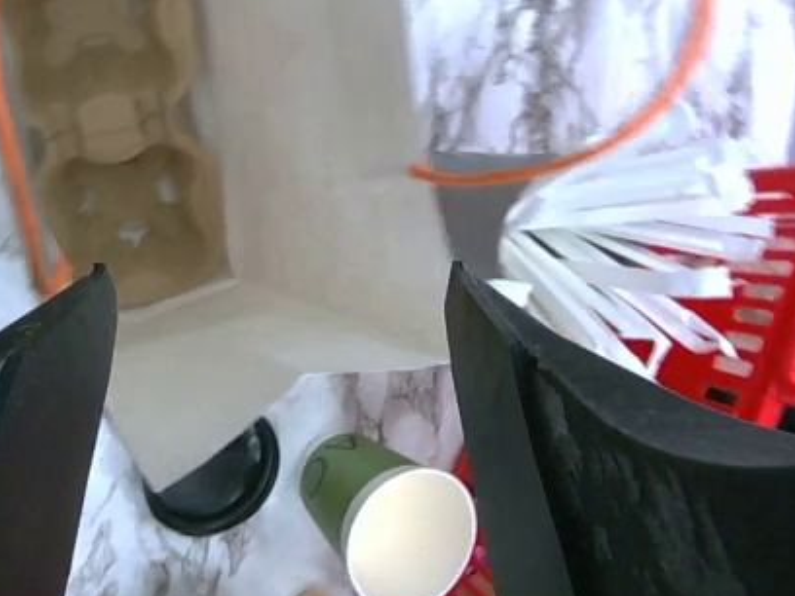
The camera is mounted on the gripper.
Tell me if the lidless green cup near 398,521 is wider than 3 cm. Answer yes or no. Yes.
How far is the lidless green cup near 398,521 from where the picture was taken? Around 0.456 m.
